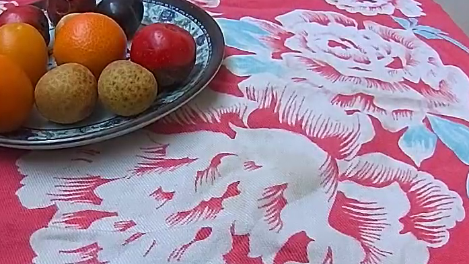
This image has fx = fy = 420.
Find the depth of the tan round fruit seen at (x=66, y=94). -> 15.9 cm.
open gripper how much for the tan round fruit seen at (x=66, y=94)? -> 2.6 cm.
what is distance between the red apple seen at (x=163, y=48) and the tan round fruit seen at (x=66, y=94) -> 4.4 cm.
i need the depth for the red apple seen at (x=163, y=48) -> 16.7 cm.
